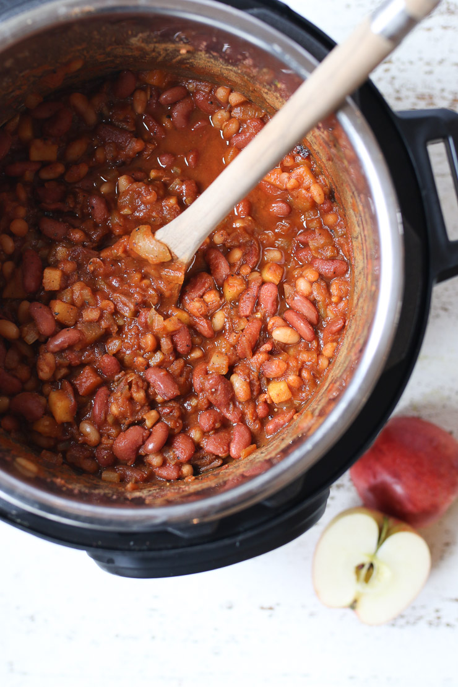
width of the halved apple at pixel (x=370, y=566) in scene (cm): 7.0
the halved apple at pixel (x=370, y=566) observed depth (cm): 52.1
